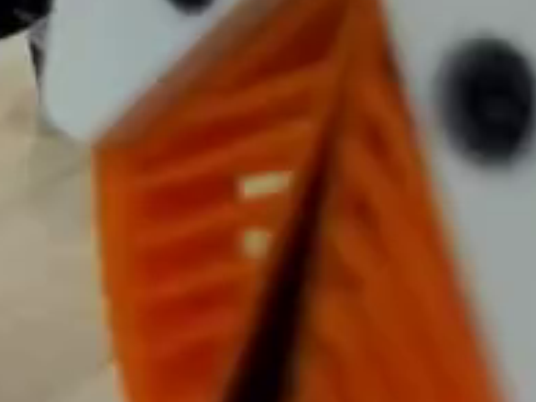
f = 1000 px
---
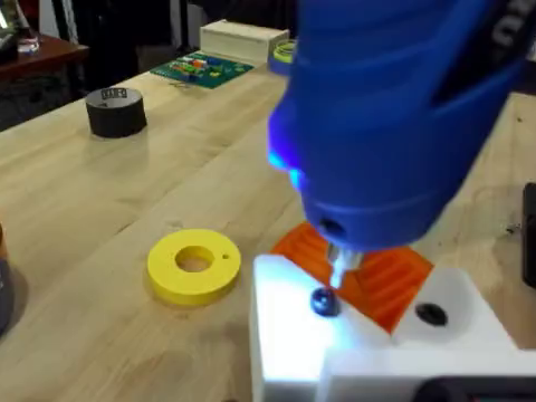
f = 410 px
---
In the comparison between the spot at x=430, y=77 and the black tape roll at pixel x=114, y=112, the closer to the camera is the spot at x=430, y=77.
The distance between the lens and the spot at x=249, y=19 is 167.0 centimeters.
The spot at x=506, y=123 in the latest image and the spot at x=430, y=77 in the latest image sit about 75.8 centimeters from each other.
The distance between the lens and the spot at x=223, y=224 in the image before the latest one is 14.3 centimeters.
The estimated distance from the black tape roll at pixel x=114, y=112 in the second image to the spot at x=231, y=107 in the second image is 21.5 centimeters.
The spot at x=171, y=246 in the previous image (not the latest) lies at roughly 14.7 centimeters from the camera.
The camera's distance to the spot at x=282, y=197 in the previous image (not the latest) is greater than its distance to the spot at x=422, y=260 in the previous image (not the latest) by 2.4 centimeters.
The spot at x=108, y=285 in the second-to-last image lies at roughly 15.3 centimeters from the camera.
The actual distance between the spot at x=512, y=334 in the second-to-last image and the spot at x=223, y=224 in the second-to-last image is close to 5.4 centimeters.
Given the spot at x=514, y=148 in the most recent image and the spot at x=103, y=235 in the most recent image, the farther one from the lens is the spot at x=514, y=148 in the most recent image.
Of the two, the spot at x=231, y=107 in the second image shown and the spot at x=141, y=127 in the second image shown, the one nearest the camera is the spot at x=141, y=127 in the second image shown.
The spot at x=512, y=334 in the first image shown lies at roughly 9.9 centimeters from the camera.
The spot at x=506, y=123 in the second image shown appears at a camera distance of 73.5 centimeters.
